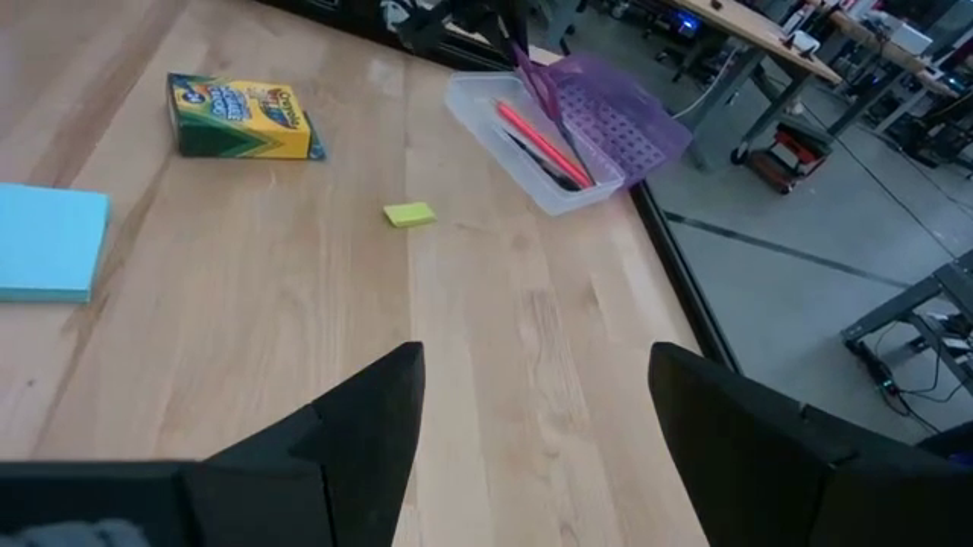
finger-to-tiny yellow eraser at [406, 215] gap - 346 millimetres
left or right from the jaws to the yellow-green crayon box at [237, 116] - left
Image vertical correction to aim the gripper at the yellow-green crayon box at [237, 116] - up
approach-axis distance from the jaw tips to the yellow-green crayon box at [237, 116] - 316 millimetres
